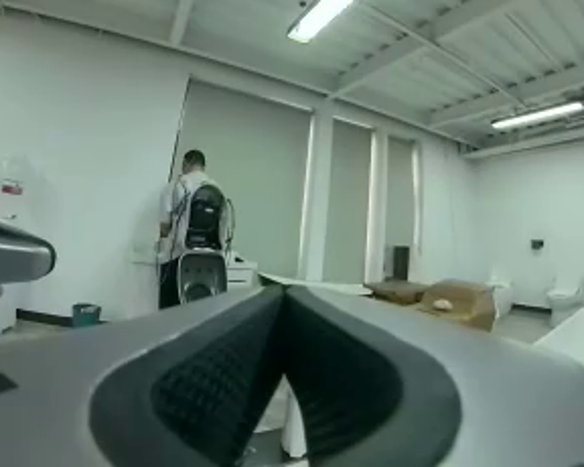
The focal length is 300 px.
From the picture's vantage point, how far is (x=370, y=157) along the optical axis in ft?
12.93

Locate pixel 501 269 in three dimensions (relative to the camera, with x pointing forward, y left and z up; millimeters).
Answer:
(4262, -3152, -704)

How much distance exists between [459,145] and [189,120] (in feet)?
14.18

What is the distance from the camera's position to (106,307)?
254.3 centimetres

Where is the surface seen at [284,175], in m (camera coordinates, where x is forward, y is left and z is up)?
(3.390, 0.081, 0.640)

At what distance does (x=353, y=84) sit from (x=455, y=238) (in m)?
3.06

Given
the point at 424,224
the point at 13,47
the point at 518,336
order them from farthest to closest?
the point at 424,224, the point at 518,336, the point at 13,47

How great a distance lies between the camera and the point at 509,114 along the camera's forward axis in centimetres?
331.2

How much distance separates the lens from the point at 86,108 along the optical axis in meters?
2.25

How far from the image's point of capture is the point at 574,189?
321.0cm

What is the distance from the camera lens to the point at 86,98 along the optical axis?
2238 millimetres

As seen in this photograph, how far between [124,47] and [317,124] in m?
2.31

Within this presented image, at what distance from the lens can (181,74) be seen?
261.1cm

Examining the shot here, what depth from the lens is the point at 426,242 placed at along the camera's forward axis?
14.240 ft

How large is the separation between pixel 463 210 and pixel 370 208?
1.92 meters

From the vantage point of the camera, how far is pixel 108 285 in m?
2.53

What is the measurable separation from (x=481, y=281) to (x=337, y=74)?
3.90m

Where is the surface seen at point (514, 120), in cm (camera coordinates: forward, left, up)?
(304.1, -273.1, 119.6)

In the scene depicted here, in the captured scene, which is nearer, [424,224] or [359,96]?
[359,96]

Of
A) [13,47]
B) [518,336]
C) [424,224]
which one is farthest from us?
[424,224]

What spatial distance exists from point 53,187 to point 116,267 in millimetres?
870

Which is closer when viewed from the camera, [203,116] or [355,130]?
[203,116]
